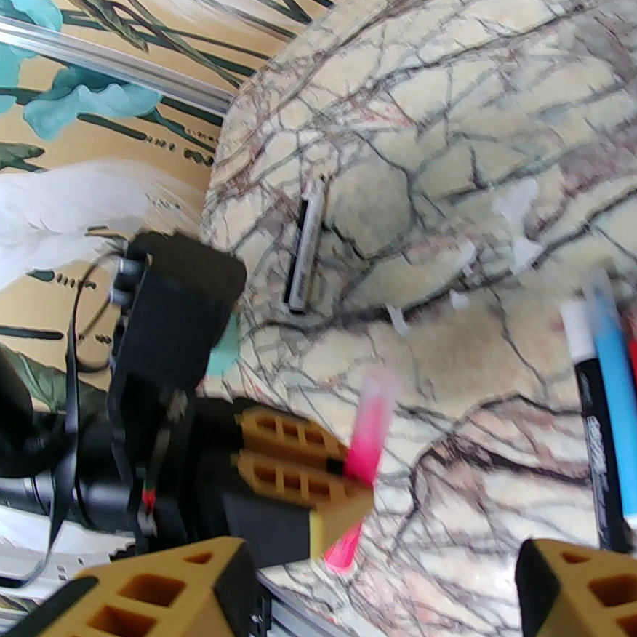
What is the forward (approach-axis) distance from the jaw tips to the white cap at (576, 311) (mm)? A rough figure will do.
Answer:
150
Tell me which way, left or right, the TCP should go for the white cap at (576, 311).
Answer:
right
